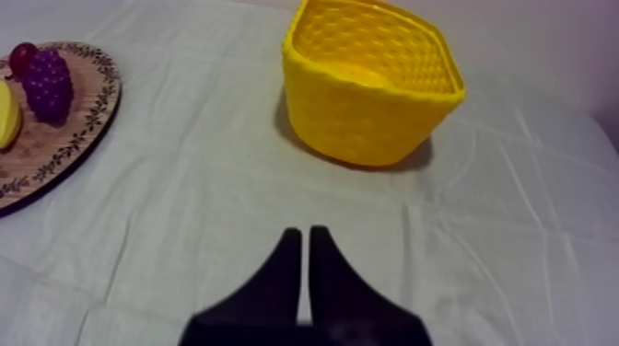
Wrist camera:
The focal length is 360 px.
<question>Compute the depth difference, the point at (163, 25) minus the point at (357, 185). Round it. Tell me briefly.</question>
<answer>by 13 centimeters</answer>
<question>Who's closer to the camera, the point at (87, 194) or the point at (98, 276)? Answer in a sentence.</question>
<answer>That's the point at (98, 276).</answer>
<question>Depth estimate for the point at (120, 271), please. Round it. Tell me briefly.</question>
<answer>24 centimeters, roughly.</answer>
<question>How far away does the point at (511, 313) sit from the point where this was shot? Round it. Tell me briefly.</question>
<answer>Looks like 29 centimeters.</answer>
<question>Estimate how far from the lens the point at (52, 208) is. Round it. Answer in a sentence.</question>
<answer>I'd estimate 25 centimeters.</answer>
